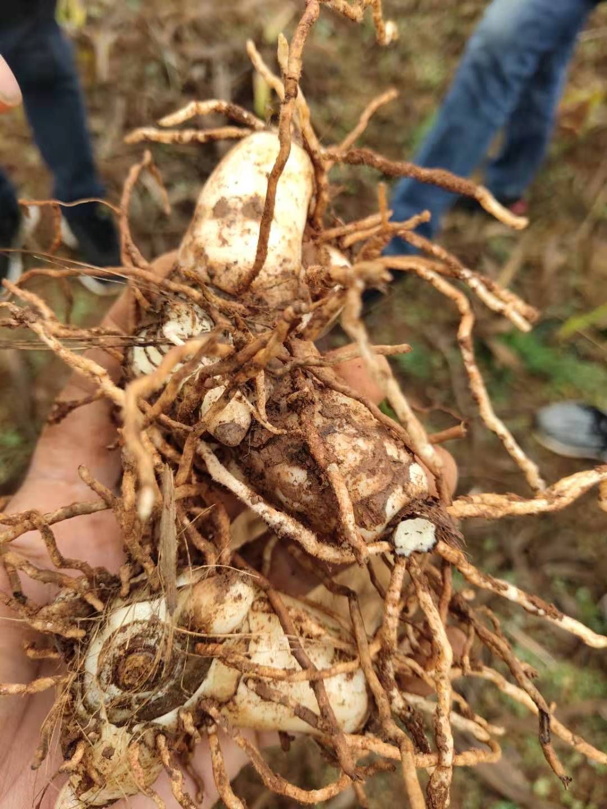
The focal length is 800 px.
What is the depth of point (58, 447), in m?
0.257
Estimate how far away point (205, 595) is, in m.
0.214
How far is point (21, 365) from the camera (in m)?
0.324
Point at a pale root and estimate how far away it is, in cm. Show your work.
Position in the image: (242, 219)
Endpoints: (232, 294), (270, 132)
Size in pixels = sqrt((270 - 232)^2 + (294 - 132)^2) = 166 px
Real size: about 4.8 cm
Distance = focal length * real size / size in pixels = 800 * 4.8 / 166 = 23.1 cm
